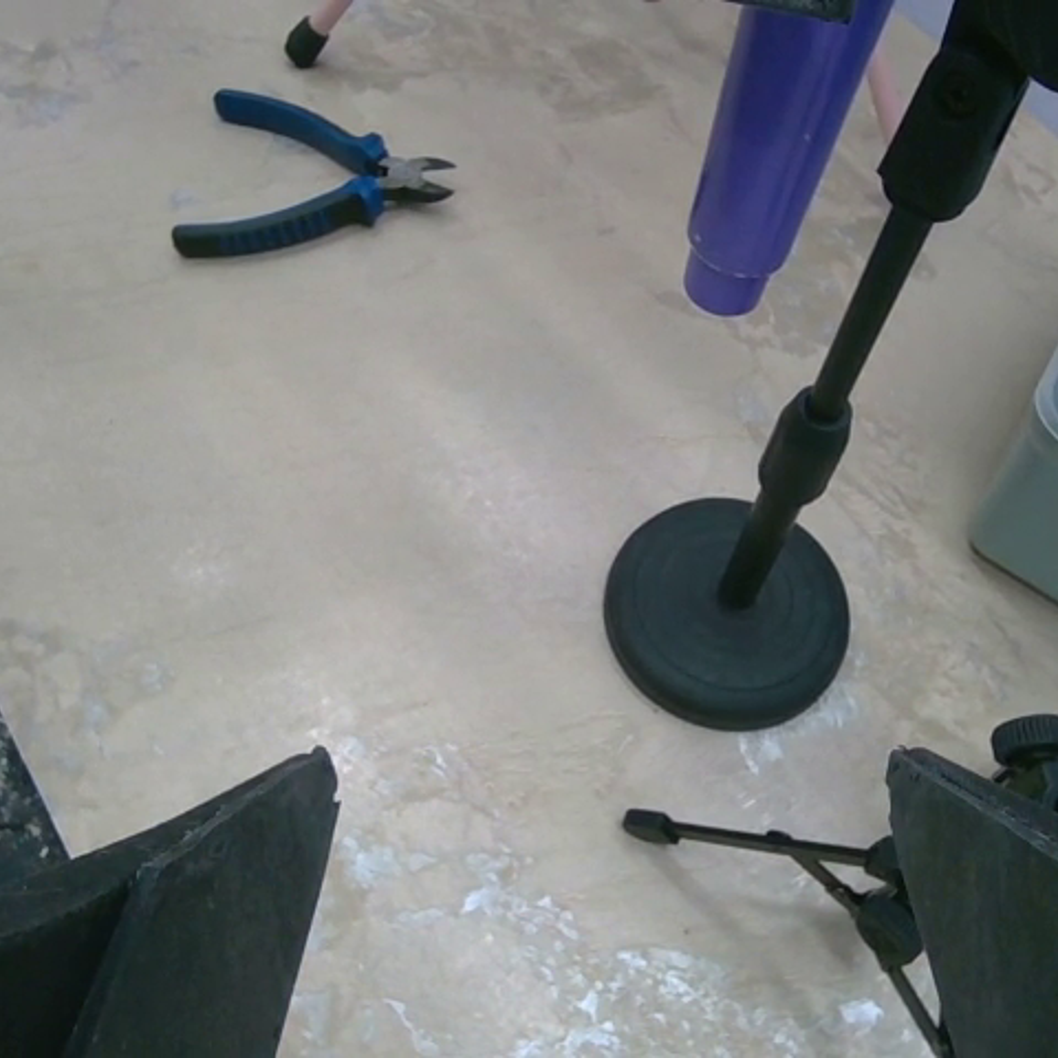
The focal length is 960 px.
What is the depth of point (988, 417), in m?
0.513
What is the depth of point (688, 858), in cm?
37.7
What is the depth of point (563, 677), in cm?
40.9
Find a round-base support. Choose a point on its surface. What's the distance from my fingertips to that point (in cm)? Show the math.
Where the fingertips would meet: pixel (610, 776), depth ≈ 14.6 cm
Round-base support: pixel (735, 666), depth ≈ 40.4 cm
Ahead = object depth - fingertip depth = 40.4 - 14.6 = 25.8 cm
Right of the fingertips ≈ 4.9 cm
Down from the fingertips ≈ 1.7 cm
Total distance = √(ahead² + right² + down²) = √(25.8² + 4.9² + 1.7²) = 26.3 cm
